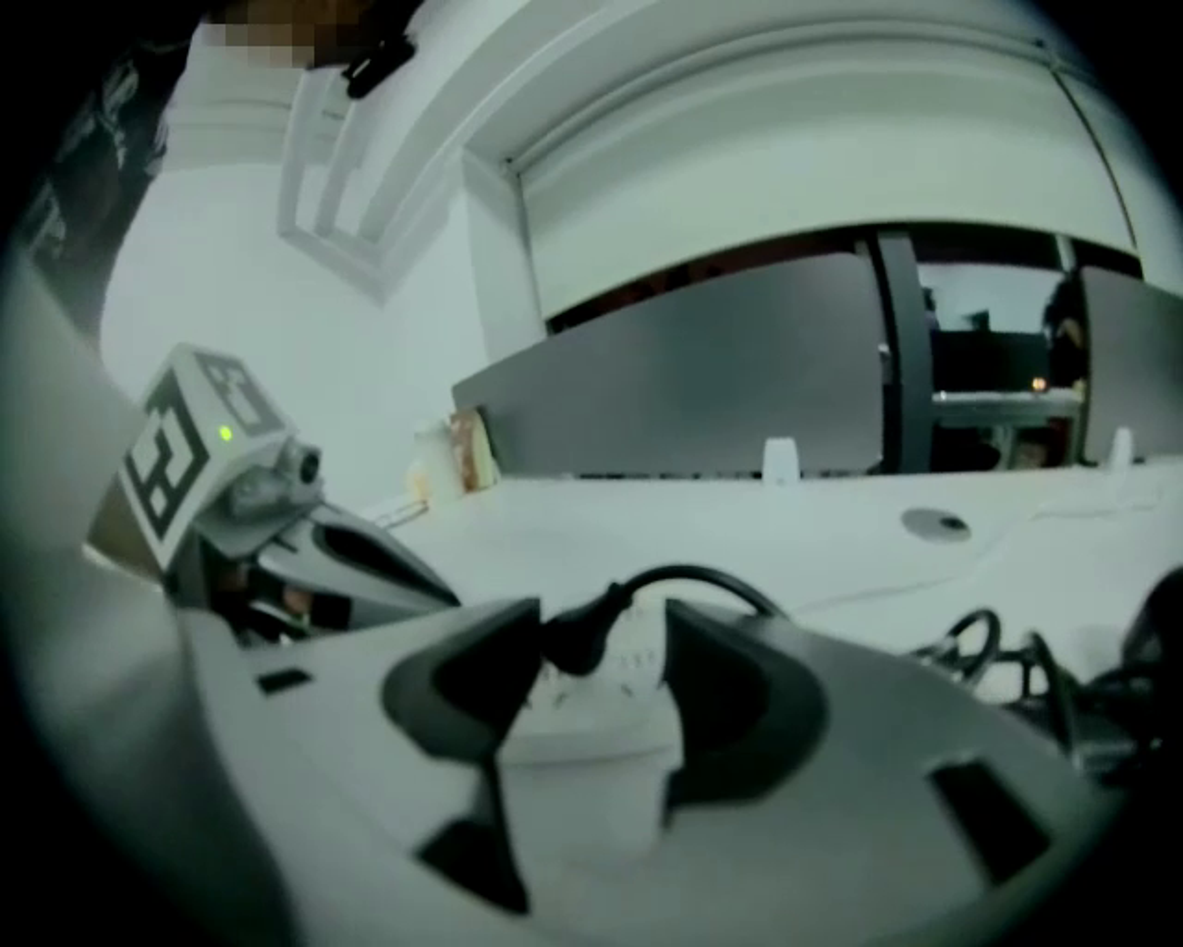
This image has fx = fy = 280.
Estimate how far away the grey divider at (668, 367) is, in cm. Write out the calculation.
True size ≈ 23.4 cm
Edge pixels: (666, 295), (671, 473)
Apparent size = √((671 - 666)² + (473 - 295)²) = 178 px
Distance from the camera = focal length × true size / apparent size = 280 × 23.4 / 178 = 36.8 cm
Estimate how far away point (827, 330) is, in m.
0.22
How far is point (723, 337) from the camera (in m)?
0.29
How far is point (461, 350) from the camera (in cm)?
72.9
